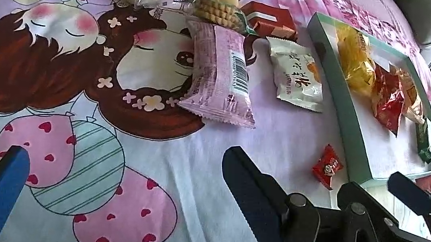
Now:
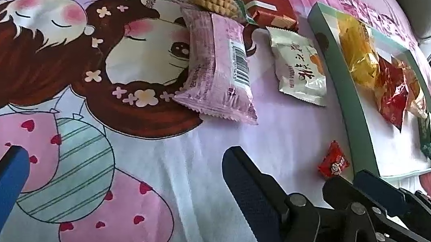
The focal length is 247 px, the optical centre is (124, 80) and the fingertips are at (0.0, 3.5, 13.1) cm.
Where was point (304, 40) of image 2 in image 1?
[302, 49]
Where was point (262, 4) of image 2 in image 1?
[263, 15]
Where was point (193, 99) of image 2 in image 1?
[196, 104]
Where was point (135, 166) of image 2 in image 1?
[143, 164]
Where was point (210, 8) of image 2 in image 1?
[213, 20]
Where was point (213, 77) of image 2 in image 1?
[214, 85]
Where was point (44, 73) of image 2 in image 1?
[59, 80]
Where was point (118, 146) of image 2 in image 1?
[128, 146]
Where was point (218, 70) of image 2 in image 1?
[219, 78]
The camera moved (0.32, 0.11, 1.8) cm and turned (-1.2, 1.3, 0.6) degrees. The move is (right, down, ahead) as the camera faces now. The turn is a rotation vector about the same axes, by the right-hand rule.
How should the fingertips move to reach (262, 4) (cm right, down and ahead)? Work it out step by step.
Same point in image 1: (263, 15)
Lens distortion: too large to triangulate
Depth by eye: about 22.8 cm
Right of the camera: about 15.0 cm
Down from the camera: about -8.3 cm
Offset = (right, down, depth) - fingertips = (15.0, -8.3, 22.8) - (0.0, 3.5, 13.1) = (15.0, -11.8, 9.7) cm
Between the fingers? no
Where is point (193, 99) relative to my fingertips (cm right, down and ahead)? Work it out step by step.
Same point in image 1: (196, 104)
Lens distortion: small
With the camera's turn undone = (196, 104) rotated by (1.2, -1.3, -0.6) degrees = (190, 98)
Disparity in x = 190 - 193 = -3 px, too small to triangulate
Depth by eye: about 16.6 cm
Right of the camera: about 4.8 cm
Down from the camera: about 1.3 cm
Offset = (right, down, depth) - fingertips = (4.8, 1.3, 16.6) - (0.0, 3.5, 13.1) = (4.8, -2.2, 3.5) cm
Between the fingers? no
